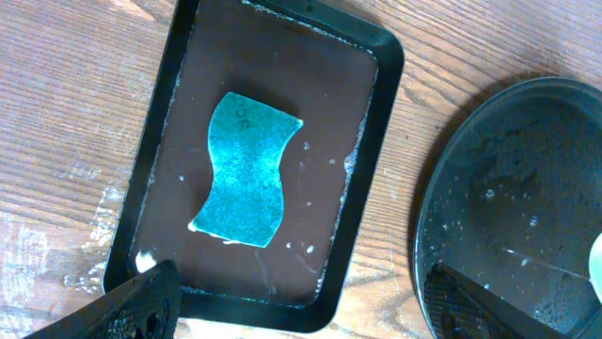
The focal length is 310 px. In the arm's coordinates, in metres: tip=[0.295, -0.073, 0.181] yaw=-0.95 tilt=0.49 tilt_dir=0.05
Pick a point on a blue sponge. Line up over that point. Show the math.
Blue sponge: pixel (246, 169)
Going straight down, the gripper lands at: (246, 200)
Offset right in the image ≈ 0.000 m
Offset up in the image ≈ 0.026 m
Image right, in the arm's axes = (cos(yaw), sin(yaw)) = (cos(-0.95), sin(-0.95)) = (0.582, -0.813)
Image up, in the arm's axes = (-sin(yaw), cos(yaw)) = (0.813, 0.582)
Move = offset right * image right + offset up * image up = 0.000 * (0.582, -0.813) + 0.026 * (0.813, 0.582) = (0.021, 0.015) m
New position = tip + move = (0.295, -0.073) + (0.021, 0.015) = (0.316, -0.058) m
Length of the move = sqrt(0.021^2 + 0.015^2) = 0.026 m
Lined up to begin with (within 0.02 m)? 0.026 >= 0.02, so no
